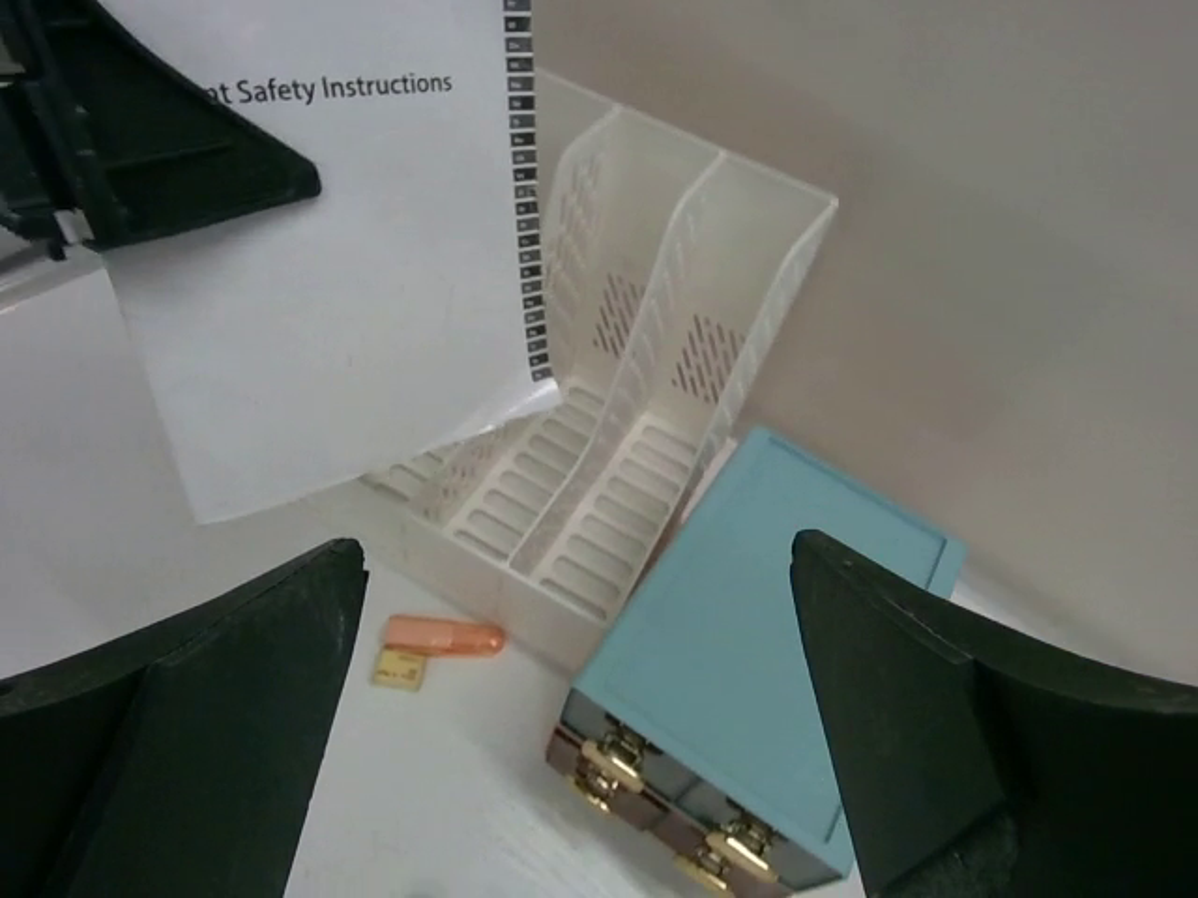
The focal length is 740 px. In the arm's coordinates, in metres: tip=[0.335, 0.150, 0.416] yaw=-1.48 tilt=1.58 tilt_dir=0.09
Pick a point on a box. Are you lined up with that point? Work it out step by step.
Box: at (768, 620)
Spot straight below the gripper: below the picture
Offset right in the picture ≈ 0.145 m
Offset up in the picture ≈ 0.121 m
Picture right, in the arm's axes = (cos(yaw), sin(yaw)) = (cos(-1.48), sin(-1.48)) = (0.091, -0.996)
Picture up, in the arm's axes = (-sin(yaw), cos(yaw)) = (0.996, 0.091)
Move = offset right · picture right + offset up · picture up = 0.145 · (0.091, -0.996) + 0.121 · (0.996, 0.091) = (0.134, -0.133) m
New position = tip + move = (0.335, 0.150) + (0.134, -0.133) = (0.469, 0.017) m
Distance to move = √(0.134² + (-0.133)²) = 0.189 m
Lined up (within 0.02 m)? 0.189 ≥ 0.02, so no
